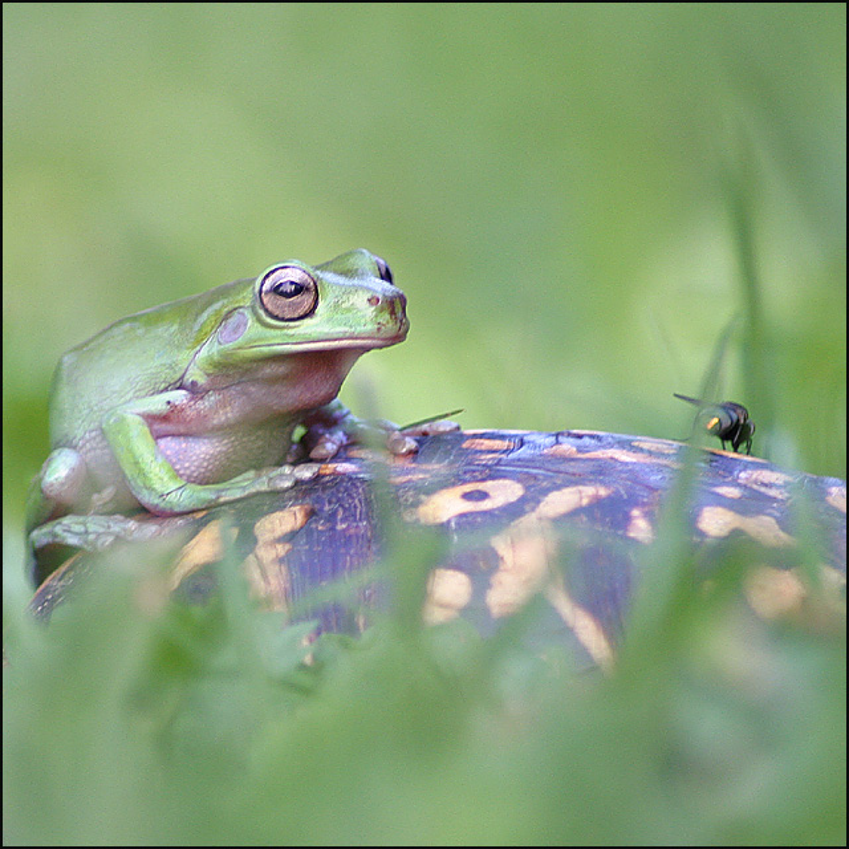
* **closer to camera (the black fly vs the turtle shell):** The turtle shell.
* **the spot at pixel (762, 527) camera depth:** 19.2 cm.
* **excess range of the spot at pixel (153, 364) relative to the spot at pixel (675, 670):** 10.6 cm.
